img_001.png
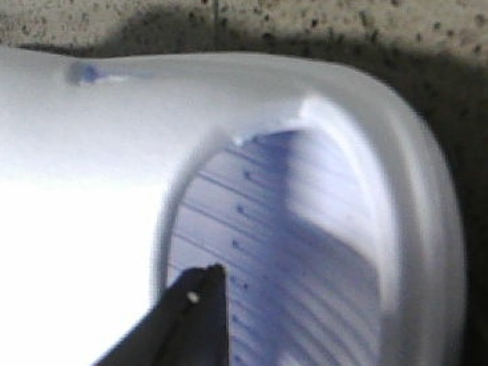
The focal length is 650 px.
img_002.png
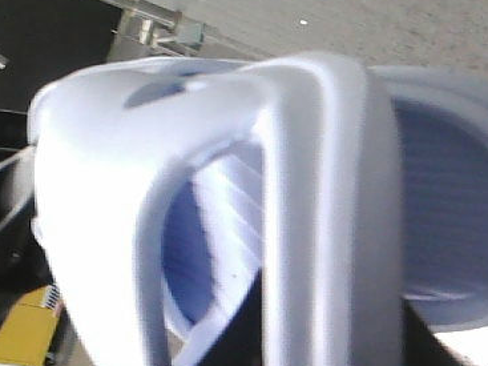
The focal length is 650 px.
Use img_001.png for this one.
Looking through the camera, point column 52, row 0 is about 0.234 m away.
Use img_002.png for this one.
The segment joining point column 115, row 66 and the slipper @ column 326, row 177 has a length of 0.104 m.
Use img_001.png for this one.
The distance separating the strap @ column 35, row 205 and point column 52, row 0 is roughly 0.112 m.
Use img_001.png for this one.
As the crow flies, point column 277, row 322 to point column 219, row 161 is 0.035 m.
